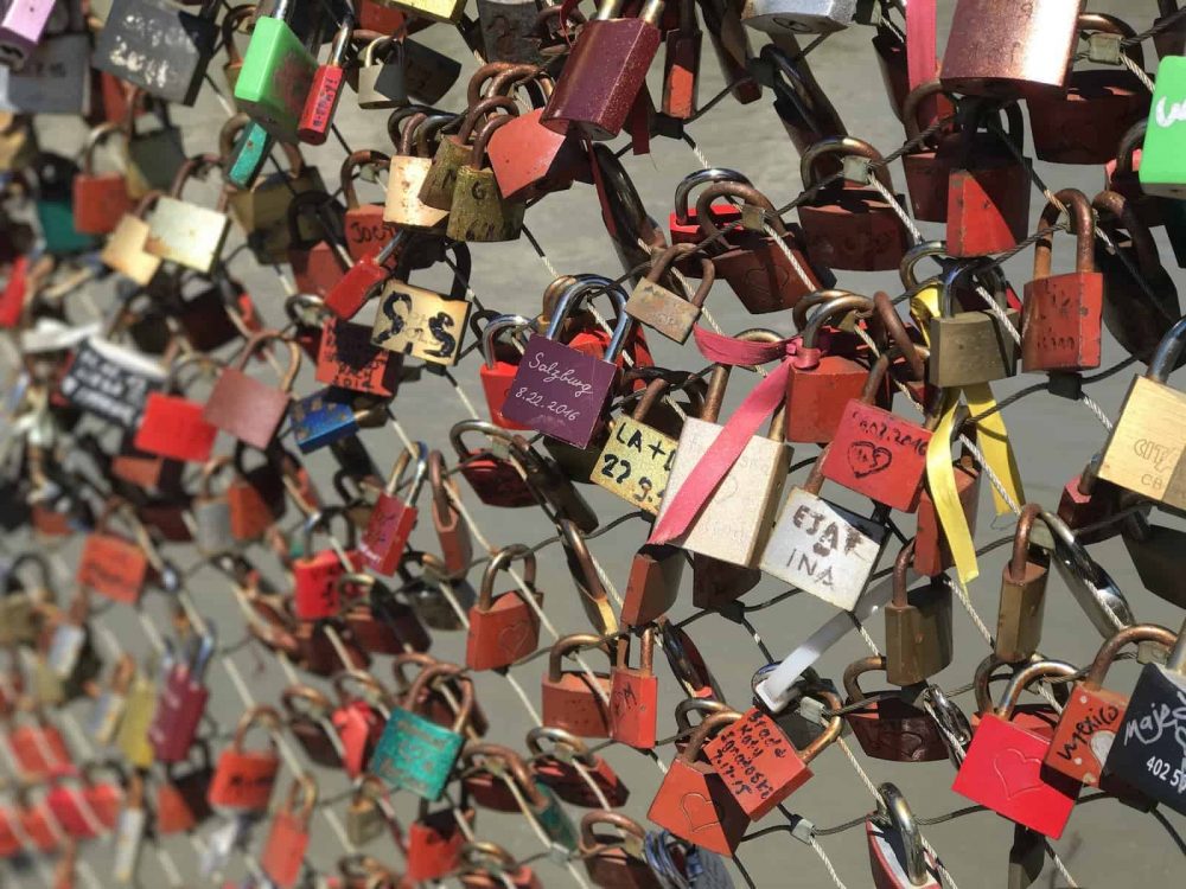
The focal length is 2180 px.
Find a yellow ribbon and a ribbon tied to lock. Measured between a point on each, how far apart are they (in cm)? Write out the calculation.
Yellow ribbon: at (945, 460), depth ≈ 77.6 cm
Ribbon tied to lock: at (738, 421), depth ≈ 80.8 cm
Gap across the image ≈ 7.3 cm
Depth gap = 80.8 - 77.6 = 3.2 cm
Distance = √(gap across the image² + depth gap²) = √(7.3² + 3.2²) = 8.0 cm
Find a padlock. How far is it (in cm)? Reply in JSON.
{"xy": [739, 488], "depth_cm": 81.1}
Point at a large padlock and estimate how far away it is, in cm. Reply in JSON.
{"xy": [1064, 298], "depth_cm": 74.3}
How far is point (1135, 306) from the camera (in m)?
0.772
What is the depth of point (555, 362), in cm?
85.8
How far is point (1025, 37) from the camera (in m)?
0.726
